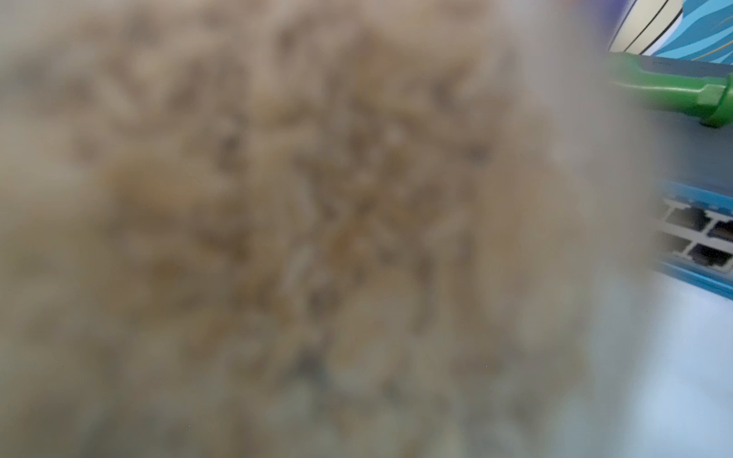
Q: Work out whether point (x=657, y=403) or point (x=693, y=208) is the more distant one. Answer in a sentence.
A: Between point (x=657, y=403) and point (x=693, y=208), the greater distance from the camera belongs to point (x=693, y=208).
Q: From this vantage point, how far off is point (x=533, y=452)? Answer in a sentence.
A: The depth at point (x=533, y=452) is 6.8 cm.
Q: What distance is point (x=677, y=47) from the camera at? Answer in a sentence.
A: The depth of point (x=677, y=47) is 34.3 cm.
